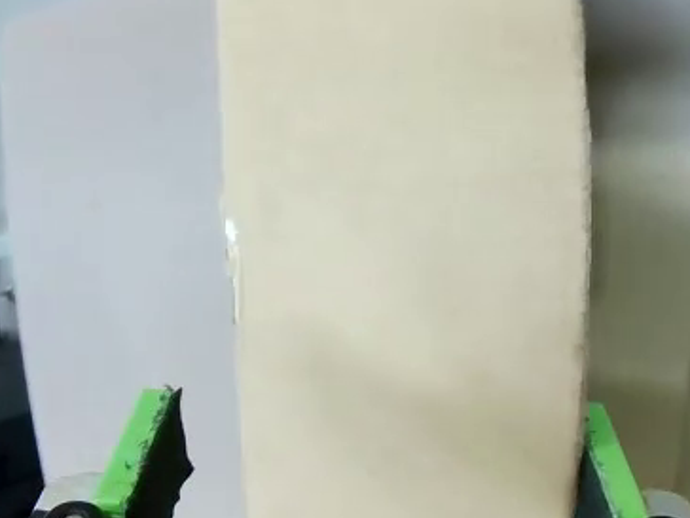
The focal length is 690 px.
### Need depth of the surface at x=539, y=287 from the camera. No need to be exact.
About 12 cm

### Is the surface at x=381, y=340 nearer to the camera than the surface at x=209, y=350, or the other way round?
The surface at x=381, y=340

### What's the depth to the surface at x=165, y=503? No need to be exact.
About 13 cm

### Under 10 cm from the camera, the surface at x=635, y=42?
No

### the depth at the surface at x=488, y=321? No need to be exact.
About 13 cm

